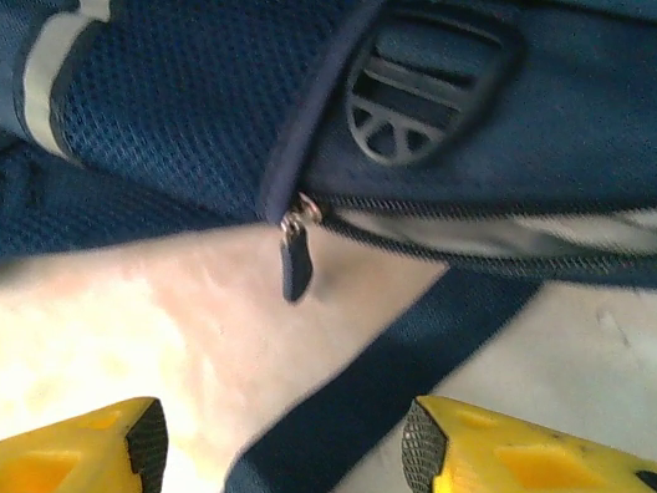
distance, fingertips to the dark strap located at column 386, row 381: 6.9 cm
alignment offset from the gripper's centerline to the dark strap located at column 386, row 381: right: 3.1 cm, then down: 3.5 cm
